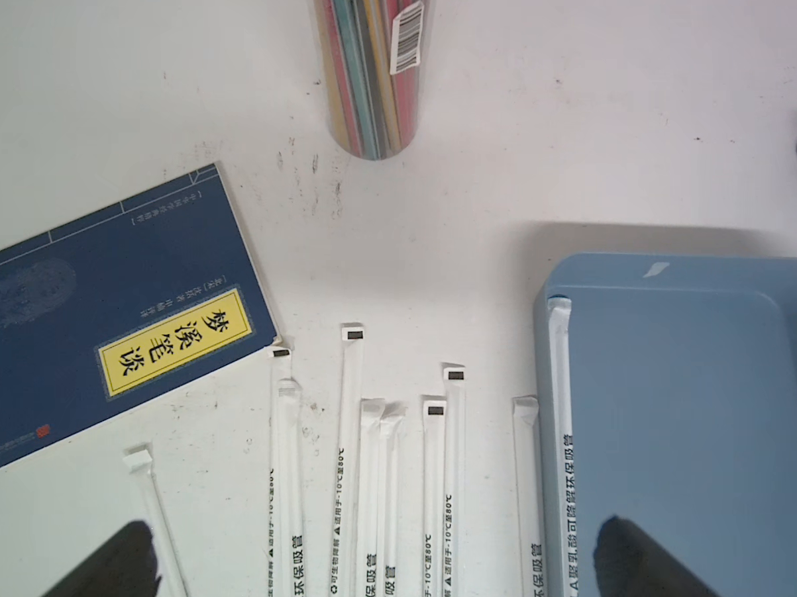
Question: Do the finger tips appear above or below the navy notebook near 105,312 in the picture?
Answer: The finger tips appear below the navy notebook near 105,312 in the picture.

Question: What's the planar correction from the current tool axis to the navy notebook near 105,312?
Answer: Go 7 inches to the left and 2 inches down.

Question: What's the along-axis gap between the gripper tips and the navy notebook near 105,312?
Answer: Roughly 7 inches.

